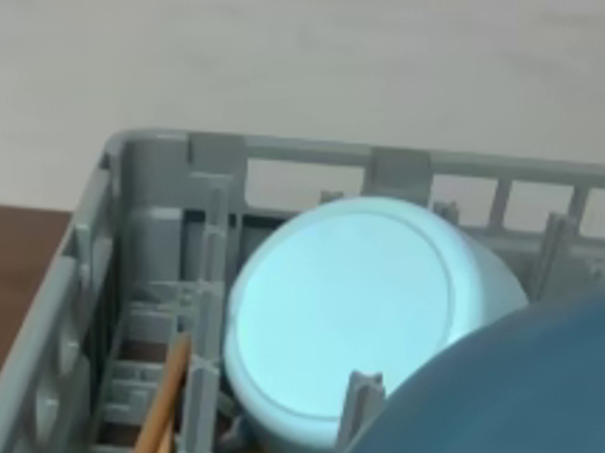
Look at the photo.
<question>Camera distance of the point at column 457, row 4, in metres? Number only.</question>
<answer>0.579</answer>
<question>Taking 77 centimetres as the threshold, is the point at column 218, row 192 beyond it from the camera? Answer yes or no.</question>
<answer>No.</answer>
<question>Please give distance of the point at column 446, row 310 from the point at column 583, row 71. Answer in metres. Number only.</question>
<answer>0.325</answer>
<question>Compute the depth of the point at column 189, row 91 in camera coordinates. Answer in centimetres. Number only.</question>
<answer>58.6</answer>
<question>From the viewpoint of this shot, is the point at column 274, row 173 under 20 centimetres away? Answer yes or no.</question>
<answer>No.</answer>
